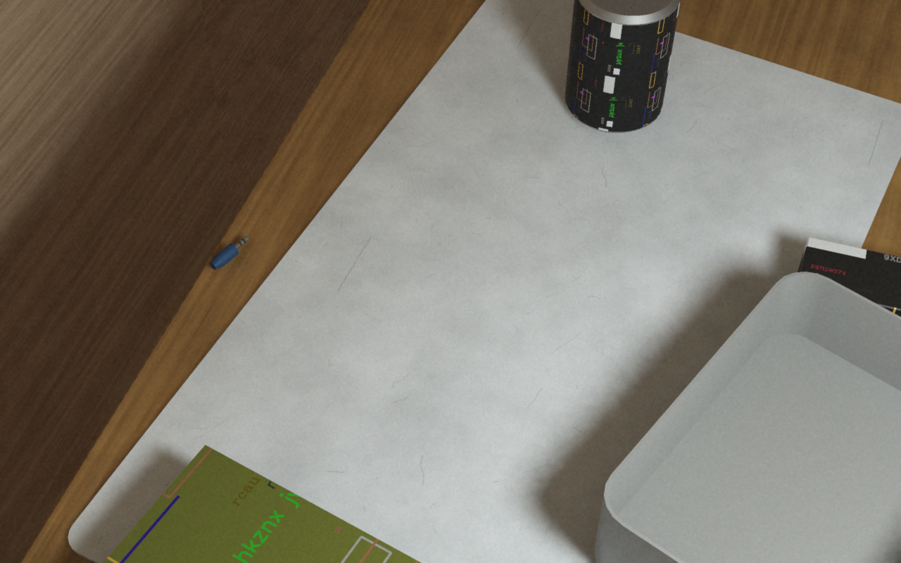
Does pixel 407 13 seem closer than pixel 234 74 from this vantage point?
Yes

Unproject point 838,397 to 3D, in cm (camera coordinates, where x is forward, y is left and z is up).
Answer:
(90.4, -24.5, -7.3)

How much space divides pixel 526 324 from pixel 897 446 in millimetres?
245

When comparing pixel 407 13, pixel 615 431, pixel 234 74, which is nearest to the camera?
pixel 615 431

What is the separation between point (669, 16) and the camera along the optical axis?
989 mm

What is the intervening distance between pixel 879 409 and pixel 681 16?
40.1 centimetres

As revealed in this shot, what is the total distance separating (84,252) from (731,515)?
826 millimetres

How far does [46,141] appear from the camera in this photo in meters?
1.32

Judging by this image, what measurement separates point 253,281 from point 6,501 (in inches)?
23.68

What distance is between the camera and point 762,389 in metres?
0.91

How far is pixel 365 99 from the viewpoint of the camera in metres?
1.09

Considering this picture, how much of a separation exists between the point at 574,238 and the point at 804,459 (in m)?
0.23

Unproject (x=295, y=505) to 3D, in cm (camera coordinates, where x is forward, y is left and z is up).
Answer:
(81.5, 8.9, -12.8)

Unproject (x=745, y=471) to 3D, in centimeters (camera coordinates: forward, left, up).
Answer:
(86.6, -17.9, -11.5)

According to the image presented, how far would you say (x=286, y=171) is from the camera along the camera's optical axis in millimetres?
1036

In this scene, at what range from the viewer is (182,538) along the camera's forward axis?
2.626ft

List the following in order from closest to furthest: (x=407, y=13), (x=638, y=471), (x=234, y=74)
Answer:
1. (x=638, y=471)
2. (x=407, y=13)
3. (x=234, y=74)

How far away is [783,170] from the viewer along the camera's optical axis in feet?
3.41

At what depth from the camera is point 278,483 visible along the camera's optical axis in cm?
86.0

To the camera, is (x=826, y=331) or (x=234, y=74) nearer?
(x=826, y=331)

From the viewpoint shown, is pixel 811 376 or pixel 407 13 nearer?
pixel 811 376

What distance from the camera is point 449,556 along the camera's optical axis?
2.720 ft

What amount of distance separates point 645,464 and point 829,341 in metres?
0.17
